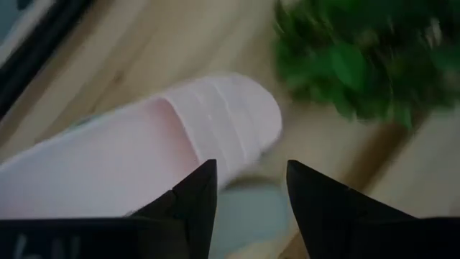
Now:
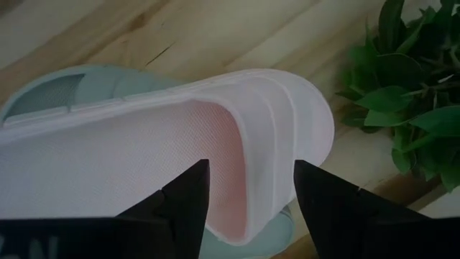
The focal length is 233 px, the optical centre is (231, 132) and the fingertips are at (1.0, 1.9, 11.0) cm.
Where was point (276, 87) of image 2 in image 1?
[208, 82]
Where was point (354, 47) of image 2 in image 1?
[276, 40]
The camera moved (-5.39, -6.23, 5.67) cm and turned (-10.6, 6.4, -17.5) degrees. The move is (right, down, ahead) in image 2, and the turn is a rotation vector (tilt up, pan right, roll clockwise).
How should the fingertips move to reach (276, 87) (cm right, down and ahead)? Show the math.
In image 1: (208, 82)
Lens distortion: small
Without the rotation = (208, 82) rotated by (10.6, -6.4, 17.5) degrees = (204, 25)
Parallax in x = 204 − 276 = -72 px
Pixels from centre = 204 − 231 = -27 px
Depth = (focal length × move right − pixels from centre × move ahead) / parallax = (233 × (-5.39) − (-27) × 5.67) / (-72) = (-1255.87 − (-153.09)) / (-72) = -1102.78 / (-72) = 15.3 cm
Right of the camera = (x − centre x) × depth / focal length = (276 − 231) × 15.3 / 233 = 3.0 cm
Down from the camera = (y − centre y) × depth / focal length = (87 − 132) × 15.3 / 233 = -3.0 cm
Offset = (right, down, depth) − fingertips = (3.0, -3.0, 15.3) − (1.0, 1.9, 11.0) = (2.0, -4.9, 4.3) cm
If I closed now, would that point be between the fingertips? no
